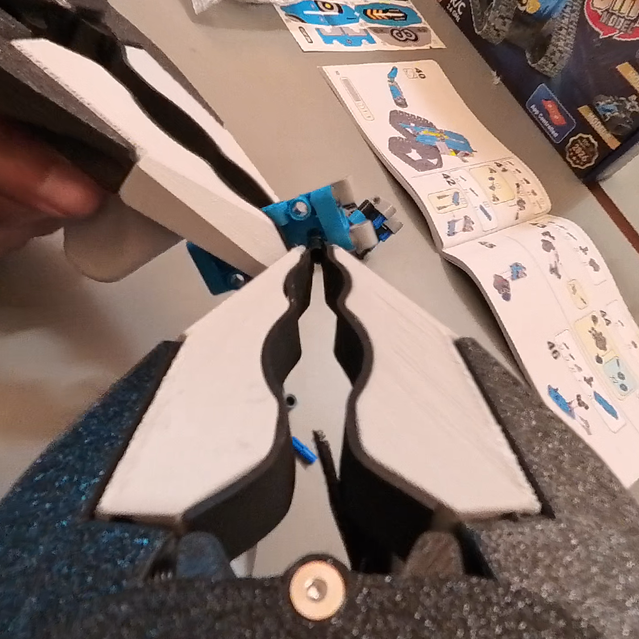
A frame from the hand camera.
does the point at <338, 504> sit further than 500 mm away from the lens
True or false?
false
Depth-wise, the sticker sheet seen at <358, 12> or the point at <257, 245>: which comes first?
the point at <257, 245>
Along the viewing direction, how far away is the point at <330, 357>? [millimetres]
256 mm
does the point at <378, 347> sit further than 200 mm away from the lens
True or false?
false
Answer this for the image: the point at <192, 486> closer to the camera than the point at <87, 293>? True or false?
true
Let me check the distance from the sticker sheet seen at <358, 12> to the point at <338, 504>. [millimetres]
426 mm
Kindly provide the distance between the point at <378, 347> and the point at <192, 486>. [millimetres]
44 mm
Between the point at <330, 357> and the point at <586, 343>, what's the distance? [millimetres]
191 mm
